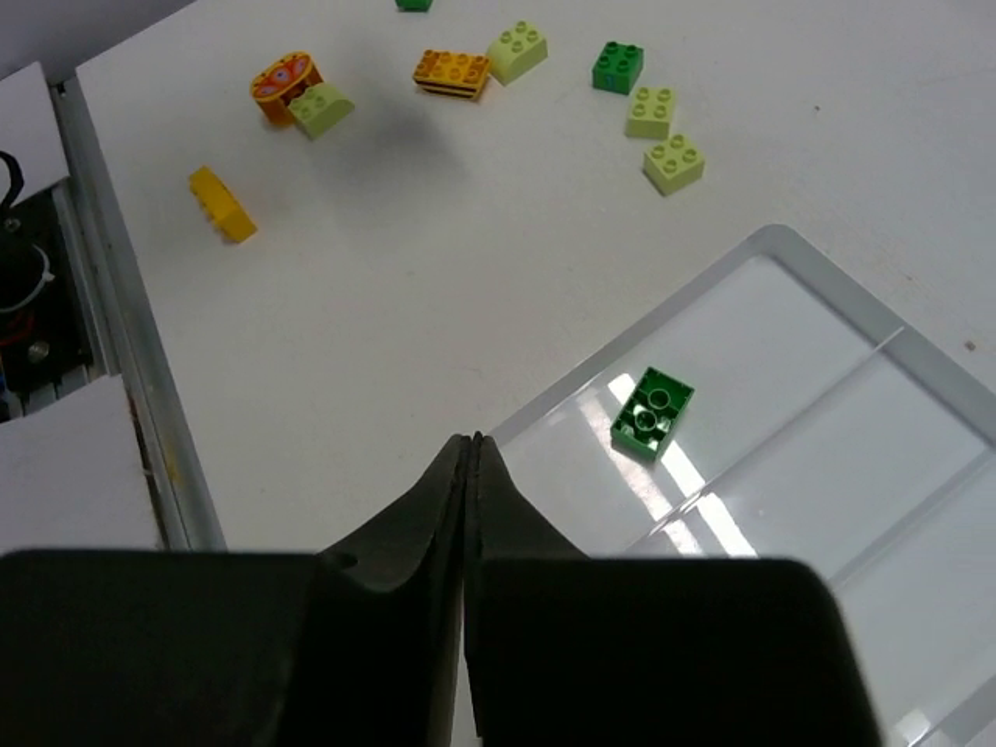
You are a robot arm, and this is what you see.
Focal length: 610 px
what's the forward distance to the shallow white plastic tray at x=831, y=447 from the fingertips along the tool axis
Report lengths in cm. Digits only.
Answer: 12.0
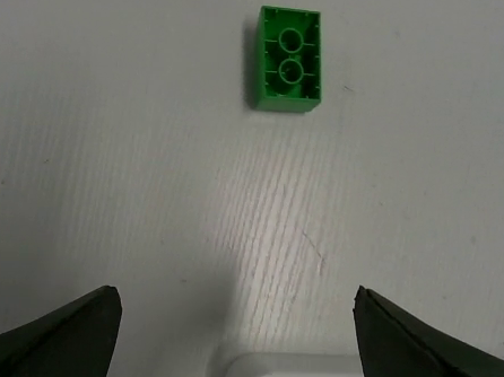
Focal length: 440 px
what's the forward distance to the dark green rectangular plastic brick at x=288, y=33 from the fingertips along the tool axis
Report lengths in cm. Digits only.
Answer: 15.4
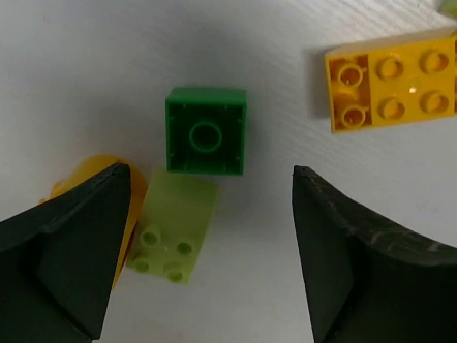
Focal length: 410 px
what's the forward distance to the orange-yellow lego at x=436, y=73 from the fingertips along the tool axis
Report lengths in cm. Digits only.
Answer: 2.9
